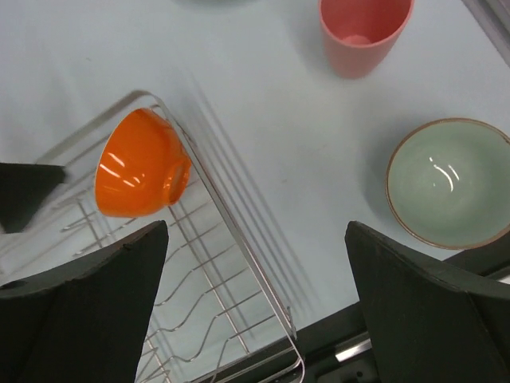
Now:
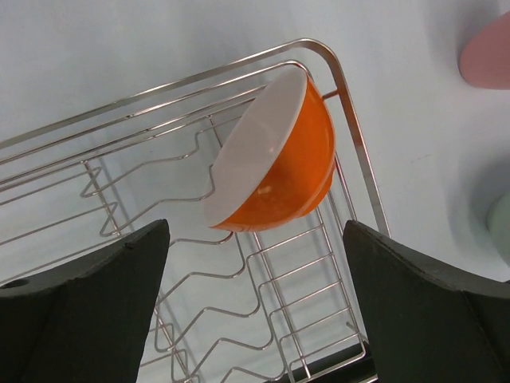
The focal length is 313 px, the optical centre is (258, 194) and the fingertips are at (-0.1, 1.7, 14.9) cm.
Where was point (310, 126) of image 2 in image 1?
[131, 135]
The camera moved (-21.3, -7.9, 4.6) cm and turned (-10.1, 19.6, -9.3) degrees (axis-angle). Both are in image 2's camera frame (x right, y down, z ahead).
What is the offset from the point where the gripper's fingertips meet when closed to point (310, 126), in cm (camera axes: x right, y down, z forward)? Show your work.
In image 1: (131, 135)
Lens distortion: small
Corrected for the turn = (131, 135) rotated by (10.1, -19.6, 9.3) degrees = (-14, 15)
Shift in x = -14 - 310 = -324 px
Pixels from centre = -14 - 258 = -272 px
Depth = (focal length × move right - pixels from centre × move ahead) / shift = (313 × (-21.3) - (-272) × 4.6) / (-324) = (-6666.9 - (-1251.2)) / (-324) = -5415.7 / (-324) = 16.7 cm
Right of the camera = (x - centre x) × depth / focal length = (310 - 258) × 16.7 / 313 = 2.8 cm
Down from the camera = (y - centre y) × depth / focal length = (126 - 194) × 16.7 / 313 = -3.6 cm
From the fingertips = (right, down, depth) - fingertips = (2.8, -3.6, 16.7) - (-0.1, 1.7, 14.9) = (2.9, -5.3, 1.8) cm
Would closing now pinch that exact spot? no
